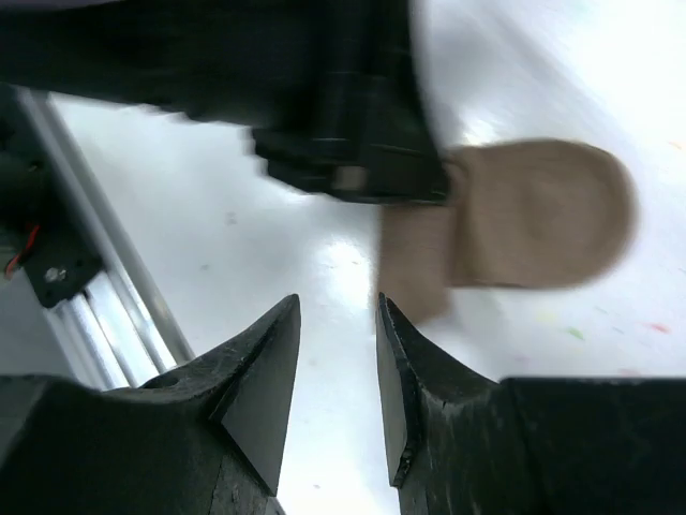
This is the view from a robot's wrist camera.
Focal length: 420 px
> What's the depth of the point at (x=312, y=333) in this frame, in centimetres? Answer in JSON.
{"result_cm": 27.5}
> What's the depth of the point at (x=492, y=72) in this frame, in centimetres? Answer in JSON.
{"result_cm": 24.3}
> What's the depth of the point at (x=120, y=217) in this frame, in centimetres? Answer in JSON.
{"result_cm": 33.3}
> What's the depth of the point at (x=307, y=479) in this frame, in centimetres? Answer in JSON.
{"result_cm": 27.3}
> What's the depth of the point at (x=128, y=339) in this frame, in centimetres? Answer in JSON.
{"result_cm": 32.2}
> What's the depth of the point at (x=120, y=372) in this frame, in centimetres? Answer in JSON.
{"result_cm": 32.3}
